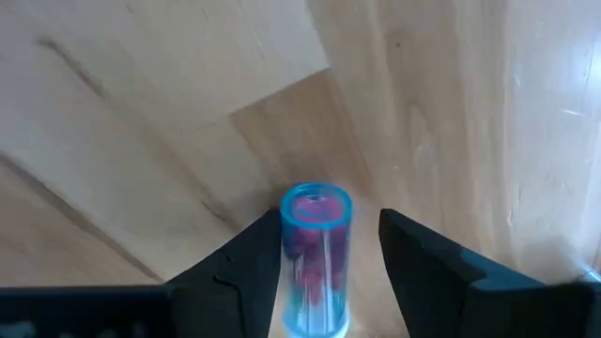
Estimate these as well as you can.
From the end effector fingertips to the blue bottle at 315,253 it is 0.015 meters.
